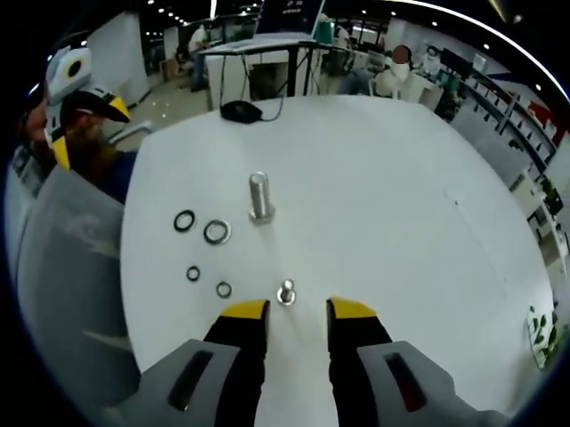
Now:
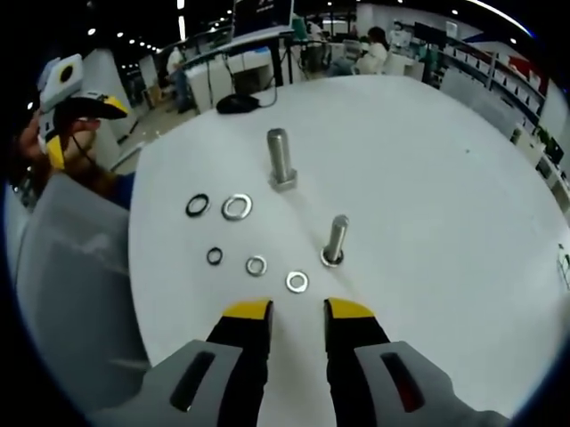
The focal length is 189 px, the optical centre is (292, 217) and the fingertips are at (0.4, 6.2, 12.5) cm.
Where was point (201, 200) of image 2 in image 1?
[188, 217]
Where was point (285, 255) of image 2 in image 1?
[250, 286]
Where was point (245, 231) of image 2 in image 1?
[221, 256]
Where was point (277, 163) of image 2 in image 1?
[256, 202]
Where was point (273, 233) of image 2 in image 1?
[244, 264]
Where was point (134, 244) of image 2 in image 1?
[126, 244]
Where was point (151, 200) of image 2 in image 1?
[145, 203]
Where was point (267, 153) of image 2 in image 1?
[249, 191]
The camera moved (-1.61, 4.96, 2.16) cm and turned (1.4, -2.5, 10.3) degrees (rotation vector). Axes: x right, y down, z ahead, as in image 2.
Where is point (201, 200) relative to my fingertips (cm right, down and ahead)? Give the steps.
Match in image 1: (188, 217)
Lens distortion: too large to triangulate
Estimated depth ≈ 21.4 cm
Right of the camera ≈ -11.1 cm
Down from the camera ≈ -2.1 cm
From the fingertips = (right, down, depth) − fingertips = (-11.1, -2.1, 21.4) − (0.4, 6.2, 12.5) = (-11.5, -8.3, 8.9) cm
Between the fingers? no
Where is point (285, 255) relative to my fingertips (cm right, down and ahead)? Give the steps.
Match in image 1: (250, 286)
Lens distortion: too large to triangulate
Estimated depth ≈ 16.5 cm
Right of the camera = (x − centre x) × depth / focal length = (285 − 292) × 16.5 / 189 = -0.6 cm
Down from the camera = (y − centre y) × depth / focal length = (255 − 217) × 16.5 / 189 = 3.3 cm
From the fingertips = (right, down, depth) − fingertips = (-0.6, 3.3, 16.5) − (0.4, 6.2, 12.5) = (-1.0, -2.9, 4.0) cm
Between the fingers? no
